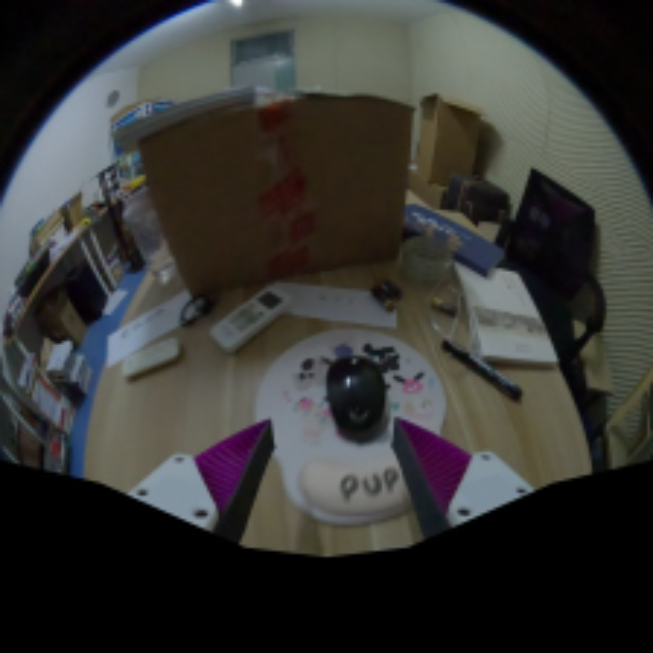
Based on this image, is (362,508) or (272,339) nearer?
(362,508)

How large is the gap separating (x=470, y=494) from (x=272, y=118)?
1.326 feet

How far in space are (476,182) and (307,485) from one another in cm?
186.0

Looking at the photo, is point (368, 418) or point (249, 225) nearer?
point (368, 418)

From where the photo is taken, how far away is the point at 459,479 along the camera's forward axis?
7.8 centimetres

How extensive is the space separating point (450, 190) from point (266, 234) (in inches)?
65.79

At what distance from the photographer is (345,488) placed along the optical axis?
209 mm

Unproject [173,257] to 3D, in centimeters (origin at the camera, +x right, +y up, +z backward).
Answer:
(-25.8, 11.4, -36.2)

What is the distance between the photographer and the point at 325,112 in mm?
258

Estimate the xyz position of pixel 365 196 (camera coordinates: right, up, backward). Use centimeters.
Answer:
(6.4, 21.1, -37.8)

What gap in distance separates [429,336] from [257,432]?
0.302 metres

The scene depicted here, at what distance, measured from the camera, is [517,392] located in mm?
268

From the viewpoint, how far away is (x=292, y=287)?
0.445 meters

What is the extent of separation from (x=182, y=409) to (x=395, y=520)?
290 millimetres

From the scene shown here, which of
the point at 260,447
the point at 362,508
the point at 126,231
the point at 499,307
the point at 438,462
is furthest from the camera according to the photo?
the point at 126,231

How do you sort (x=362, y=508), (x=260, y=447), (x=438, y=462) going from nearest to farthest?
(x=438, y=462)
(x=260, y=447)
(x=362, y=508)

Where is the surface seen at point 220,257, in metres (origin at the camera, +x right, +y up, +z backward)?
(-0.179, 0.113, -0.390)

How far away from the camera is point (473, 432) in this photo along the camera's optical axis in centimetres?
25.3

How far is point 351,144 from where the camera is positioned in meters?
0.304

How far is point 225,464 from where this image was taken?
0.318 feet

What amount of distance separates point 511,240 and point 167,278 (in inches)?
57.62

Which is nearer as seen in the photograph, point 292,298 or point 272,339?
point 272,339

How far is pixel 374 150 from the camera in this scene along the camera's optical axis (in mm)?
319
